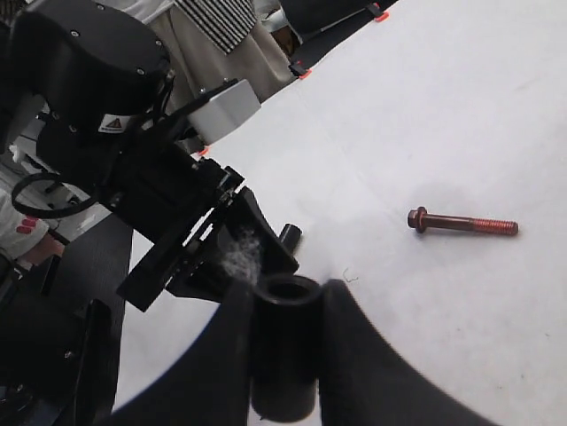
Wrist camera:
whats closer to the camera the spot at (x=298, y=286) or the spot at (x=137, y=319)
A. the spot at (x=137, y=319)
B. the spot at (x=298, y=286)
B
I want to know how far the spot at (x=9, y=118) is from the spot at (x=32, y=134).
17 mm
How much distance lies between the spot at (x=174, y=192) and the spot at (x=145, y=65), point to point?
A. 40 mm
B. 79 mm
B
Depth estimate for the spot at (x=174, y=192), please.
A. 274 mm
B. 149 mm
A
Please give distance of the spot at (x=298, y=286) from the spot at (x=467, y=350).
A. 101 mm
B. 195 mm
B
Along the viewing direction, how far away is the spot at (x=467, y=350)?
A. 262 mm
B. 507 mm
A
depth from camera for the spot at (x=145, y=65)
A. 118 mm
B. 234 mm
B
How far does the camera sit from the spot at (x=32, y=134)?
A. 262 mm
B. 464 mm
A
